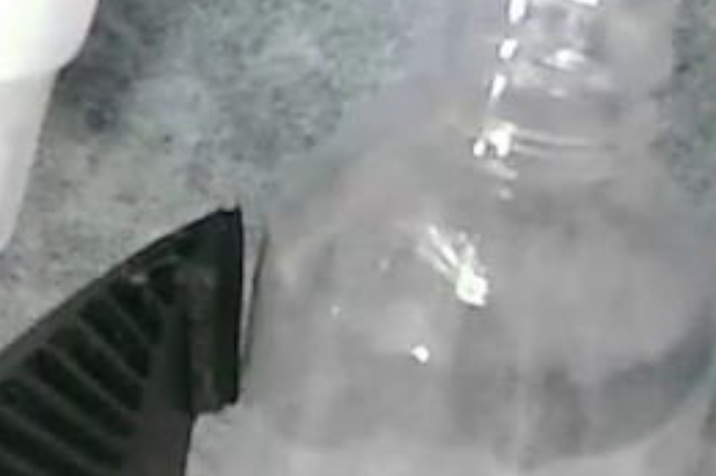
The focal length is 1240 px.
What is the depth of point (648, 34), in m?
0.126
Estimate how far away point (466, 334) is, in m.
0.141
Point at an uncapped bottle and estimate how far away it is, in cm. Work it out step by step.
Location: (494, 309)
Edge pixels: (255, 302), (713, 385)
Apparent size = √((713 − 255)² + (385 − 302)²) = 465 px
Physical size ≈ 5.4 cm
Distance from the camera = focal length × physical size ÷ apparent size = 1240 × 5.4 ÷ 465 = 14.4 cm
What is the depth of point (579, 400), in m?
0.145
